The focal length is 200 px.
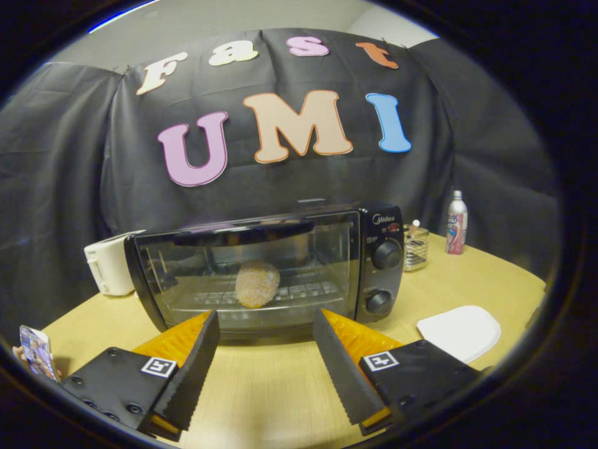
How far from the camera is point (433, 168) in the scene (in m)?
0.729

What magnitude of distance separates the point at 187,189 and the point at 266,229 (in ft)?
2.095

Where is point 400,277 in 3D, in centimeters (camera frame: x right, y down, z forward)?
(13.5, 7.6, 23.6)

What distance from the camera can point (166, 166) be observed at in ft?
2.148

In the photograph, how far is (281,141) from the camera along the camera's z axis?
659 mm

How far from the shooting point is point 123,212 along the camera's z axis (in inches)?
25.81

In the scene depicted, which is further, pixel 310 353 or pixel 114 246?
pixel 114 246

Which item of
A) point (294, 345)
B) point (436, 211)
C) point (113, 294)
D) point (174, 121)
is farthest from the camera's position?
point (436, 211)

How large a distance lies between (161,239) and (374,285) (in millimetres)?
263

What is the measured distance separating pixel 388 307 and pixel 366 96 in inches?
33.26

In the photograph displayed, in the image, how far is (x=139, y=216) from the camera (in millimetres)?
677

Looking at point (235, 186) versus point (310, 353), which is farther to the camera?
point (235, 186)

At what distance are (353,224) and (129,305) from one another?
0.518 m

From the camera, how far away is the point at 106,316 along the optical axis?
25.4cm

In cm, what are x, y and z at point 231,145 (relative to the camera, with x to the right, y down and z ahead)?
(-23.0, -32.8, 65.2)

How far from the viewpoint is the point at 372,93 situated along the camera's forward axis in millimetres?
639

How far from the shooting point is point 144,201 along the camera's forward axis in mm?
668
